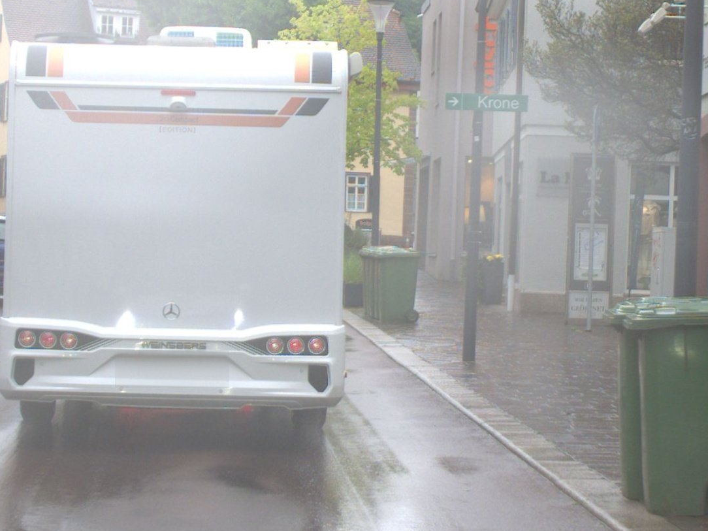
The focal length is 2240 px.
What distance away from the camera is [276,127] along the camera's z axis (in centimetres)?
1415

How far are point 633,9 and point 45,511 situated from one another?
1932cm

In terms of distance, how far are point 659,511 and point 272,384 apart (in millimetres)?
3203

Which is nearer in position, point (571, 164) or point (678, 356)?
point (678, 356)

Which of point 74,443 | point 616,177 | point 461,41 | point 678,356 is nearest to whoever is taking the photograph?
point 678,356

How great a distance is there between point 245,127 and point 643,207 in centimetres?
2338

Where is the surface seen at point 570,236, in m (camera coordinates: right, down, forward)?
(3.55, -0.48, 36.88)

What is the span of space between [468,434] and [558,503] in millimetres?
3923

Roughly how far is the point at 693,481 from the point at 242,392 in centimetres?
365

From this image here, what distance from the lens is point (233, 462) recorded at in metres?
14.1

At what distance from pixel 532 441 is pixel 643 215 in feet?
71.9

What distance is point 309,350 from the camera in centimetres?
1379

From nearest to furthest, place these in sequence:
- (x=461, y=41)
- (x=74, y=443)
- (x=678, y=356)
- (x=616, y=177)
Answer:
(x=678, y=356) < (x=74, y=443) < (x=616, y=177) < (x=461, y=41)

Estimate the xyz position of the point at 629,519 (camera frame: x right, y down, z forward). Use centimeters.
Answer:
(141, 128, 1148)

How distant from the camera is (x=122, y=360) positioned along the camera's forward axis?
1403cm

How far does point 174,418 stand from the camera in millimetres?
14145

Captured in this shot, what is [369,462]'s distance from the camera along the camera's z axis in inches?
555

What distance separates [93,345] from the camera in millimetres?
14095

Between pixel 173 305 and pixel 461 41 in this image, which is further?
pixel 461 41

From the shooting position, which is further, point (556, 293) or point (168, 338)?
point (556, 293)

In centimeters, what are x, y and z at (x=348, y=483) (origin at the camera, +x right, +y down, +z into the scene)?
(-3, 136, 1410)

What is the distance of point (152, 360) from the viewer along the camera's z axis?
14061mm

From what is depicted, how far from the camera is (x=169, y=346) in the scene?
1408cm
